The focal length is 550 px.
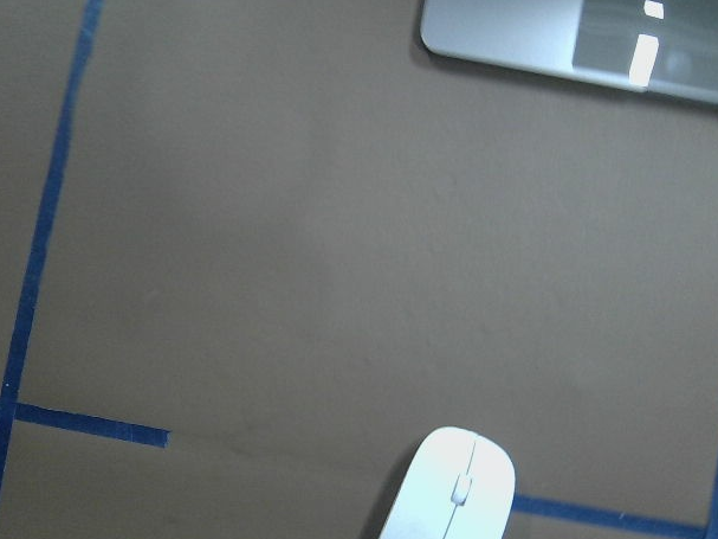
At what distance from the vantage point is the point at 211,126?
1.020 feet

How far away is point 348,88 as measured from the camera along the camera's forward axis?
0.312 m

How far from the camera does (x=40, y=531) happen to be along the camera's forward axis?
0.982 feet

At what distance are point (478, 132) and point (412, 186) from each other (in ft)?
0.159

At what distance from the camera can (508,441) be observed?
30.5 centimetres

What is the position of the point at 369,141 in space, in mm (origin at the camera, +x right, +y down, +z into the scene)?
(6, -72, 311)

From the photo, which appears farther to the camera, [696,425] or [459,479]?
[696,425]

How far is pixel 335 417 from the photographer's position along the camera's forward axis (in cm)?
30.5

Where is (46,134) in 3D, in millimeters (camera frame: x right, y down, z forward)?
(-177, -76, 310)

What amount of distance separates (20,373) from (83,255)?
2.92 inches

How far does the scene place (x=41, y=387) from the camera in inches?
11.90

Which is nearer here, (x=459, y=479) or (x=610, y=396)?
(x=459, y=479)

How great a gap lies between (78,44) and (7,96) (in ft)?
0.164

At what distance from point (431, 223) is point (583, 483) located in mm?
167

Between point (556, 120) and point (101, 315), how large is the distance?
279 millimetres

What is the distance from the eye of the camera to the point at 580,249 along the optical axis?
310 millimetres

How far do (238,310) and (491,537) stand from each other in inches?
6.91

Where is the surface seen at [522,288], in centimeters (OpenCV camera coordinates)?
(9.1, 1.1, 30.9)

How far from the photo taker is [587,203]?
0.311 metres

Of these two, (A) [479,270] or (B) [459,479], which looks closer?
(B) [459,479]

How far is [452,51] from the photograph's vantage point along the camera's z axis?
312 mm
